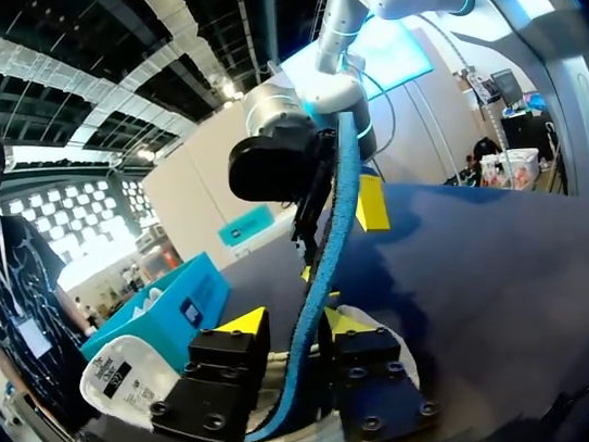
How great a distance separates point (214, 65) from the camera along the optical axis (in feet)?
16.750

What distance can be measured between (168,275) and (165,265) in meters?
3.540

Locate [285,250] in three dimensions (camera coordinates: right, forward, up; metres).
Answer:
(-0.028, 0.735, -0.094)

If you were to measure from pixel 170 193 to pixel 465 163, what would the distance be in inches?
134.67

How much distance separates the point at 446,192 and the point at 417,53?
1.438 m

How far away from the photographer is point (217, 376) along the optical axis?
0.217 ft

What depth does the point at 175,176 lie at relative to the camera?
223.4 centimetres

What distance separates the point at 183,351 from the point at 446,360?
1.216 feet

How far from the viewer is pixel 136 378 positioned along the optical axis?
0.115 metres

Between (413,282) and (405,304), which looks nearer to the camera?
(405,304)

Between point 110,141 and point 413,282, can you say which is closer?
point 413,282

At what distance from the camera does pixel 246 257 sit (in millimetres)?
906

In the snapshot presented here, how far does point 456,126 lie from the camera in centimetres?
199.6

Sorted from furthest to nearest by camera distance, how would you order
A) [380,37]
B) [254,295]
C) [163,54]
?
[163,54] > [380,37] > [254,295]

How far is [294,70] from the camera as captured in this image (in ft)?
4.731

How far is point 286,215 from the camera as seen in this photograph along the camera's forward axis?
1743 millimetres

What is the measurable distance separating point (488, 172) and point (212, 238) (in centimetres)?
298.8

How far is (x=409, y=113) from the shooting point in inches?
78.94

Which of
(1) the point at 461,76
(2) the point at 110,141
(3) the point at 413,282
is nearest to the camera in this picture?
(3) the point at 413,282

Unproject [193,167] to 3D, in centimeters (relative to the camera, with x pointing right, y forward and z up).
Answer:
(-105.6, 219.7, 55.7)

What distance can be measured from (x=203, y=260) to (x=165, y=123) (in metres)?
7.722

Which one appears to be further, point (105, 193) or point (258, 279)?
point (105, 193)

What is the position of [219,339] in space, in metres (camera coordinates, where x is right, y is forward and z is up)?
(-0.030, 0.080, -0.048)
